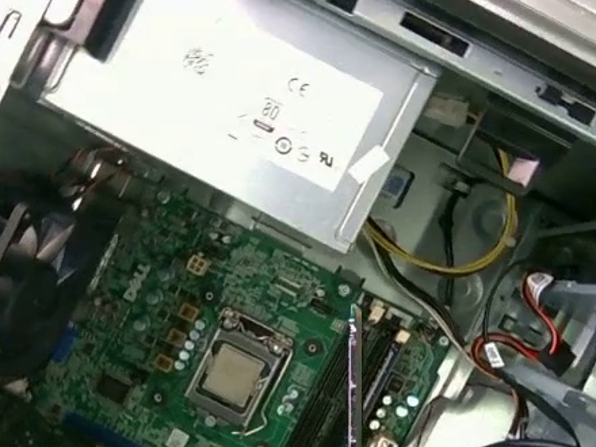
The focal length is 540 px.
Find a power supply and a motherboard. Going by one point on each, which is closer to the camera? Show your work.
Power supply: pixel (228, 100), depth: about 20.6 cm
Motherboard: pixel (148, 346), depth: about 35.0 cm
Compare the depths: 20.6 < 35.0
Closer: power supply
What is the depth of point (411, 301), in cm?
35.5
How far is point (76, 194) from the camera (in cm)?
28.2
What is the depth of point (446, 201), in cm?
35.8
